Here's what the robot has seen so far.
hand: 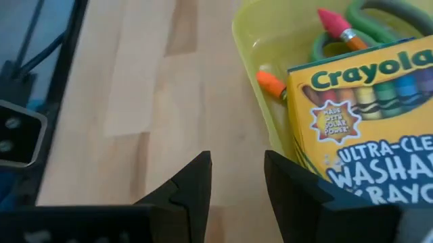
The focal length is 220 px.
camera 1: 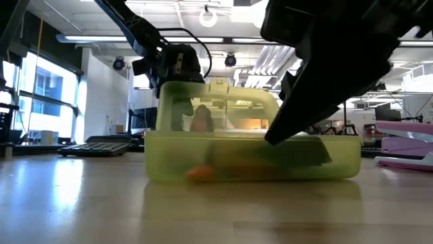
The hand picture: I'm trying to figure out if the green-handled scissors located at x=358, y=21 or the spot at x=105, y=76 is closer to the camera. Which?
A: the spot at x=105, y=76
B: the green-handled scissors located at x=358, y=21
B
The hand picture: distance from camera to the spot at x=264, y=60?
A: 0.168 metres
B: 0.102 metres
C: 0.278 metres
A
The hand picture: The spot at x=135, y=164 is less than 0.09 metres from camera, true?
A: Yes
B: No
B
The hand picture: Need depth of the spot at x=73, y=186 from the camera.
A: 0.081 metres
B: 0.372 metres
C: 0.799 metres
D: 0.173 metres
D
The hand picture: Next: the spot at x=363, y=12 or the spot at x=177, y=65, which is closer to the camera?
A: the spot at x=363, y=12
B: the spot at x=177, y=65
A
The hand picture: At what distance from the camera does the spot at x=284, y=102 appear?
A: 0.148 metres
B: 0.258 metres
A
